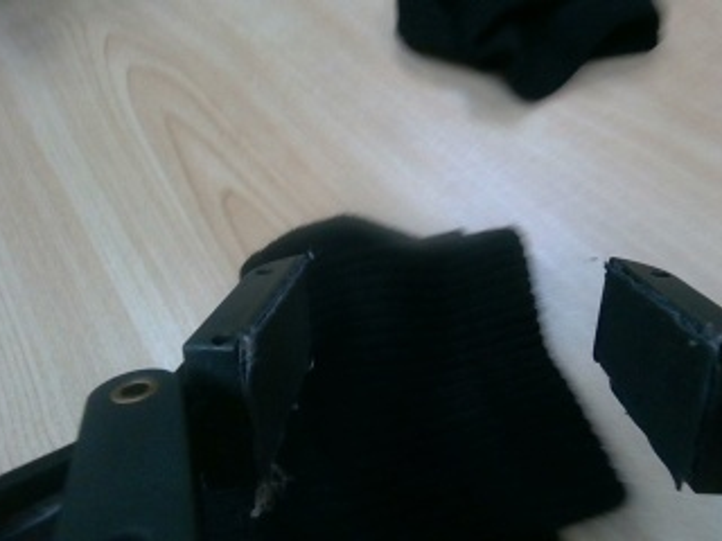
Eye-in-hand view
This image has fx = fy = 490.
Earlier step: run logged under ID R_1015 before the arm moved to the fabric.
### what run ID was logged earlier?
R_1015

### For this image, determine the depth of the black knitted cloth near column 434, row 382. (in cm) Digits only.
11.3

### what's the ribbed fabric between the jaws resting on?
a light wood-grain surface

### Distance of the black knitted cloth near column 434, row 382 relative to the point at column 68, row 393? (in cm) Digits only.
11.0

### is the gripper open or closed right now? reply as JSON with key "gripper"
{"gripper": "open"}

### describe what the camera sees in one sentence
A dark gripper's two jaws are on either side of a black ribbed knit item on a light wood-grain surface, with another black fabric item further back.

